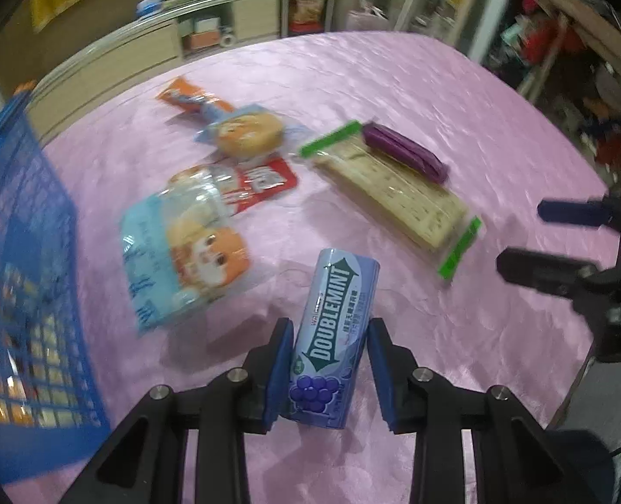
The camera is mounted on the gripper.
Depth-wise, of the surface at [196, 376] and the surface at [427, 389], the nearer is the surface at [427, 389].
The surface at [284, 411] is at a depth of 8.6 cm.
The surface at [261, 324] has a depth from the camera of 13.2 cm.
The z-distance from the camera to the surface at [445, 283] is 14.4 cm.
